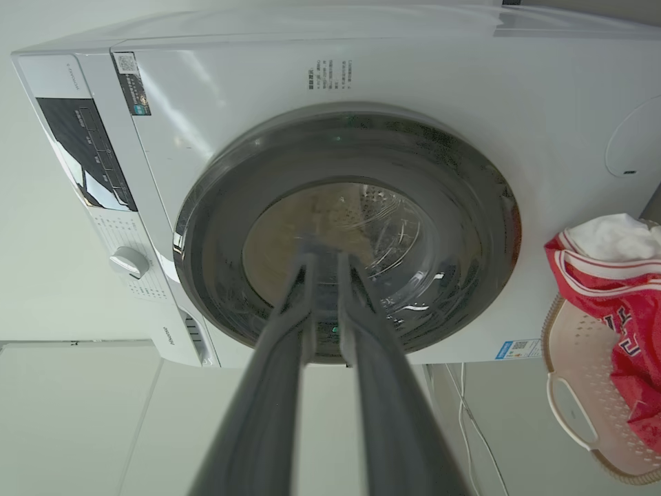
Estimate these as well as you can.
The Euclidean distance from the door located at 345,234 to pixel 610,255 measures 36.1 cm.
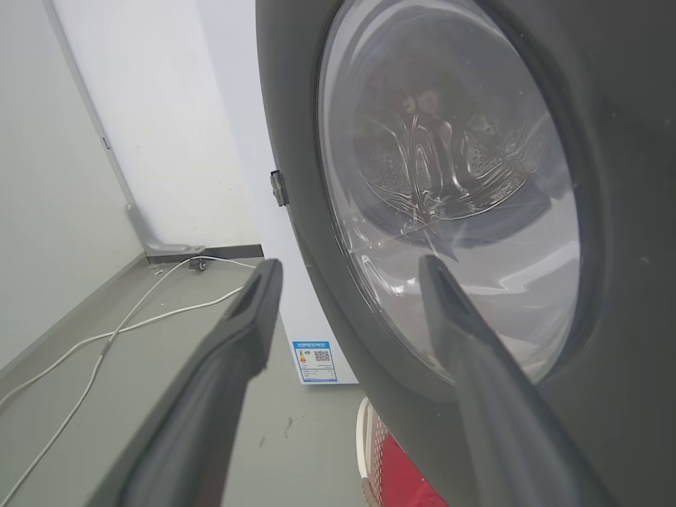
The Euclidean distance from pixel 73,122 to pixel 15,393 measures 73.9 cm.
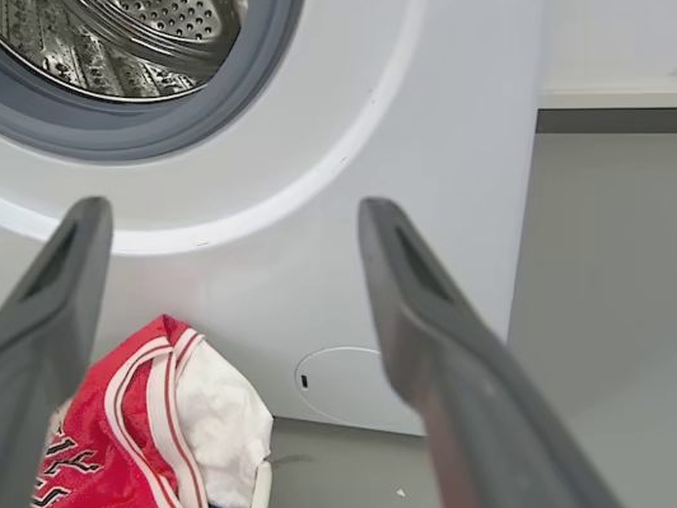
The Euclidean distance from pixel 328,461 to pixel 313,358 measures 12.9 cm.
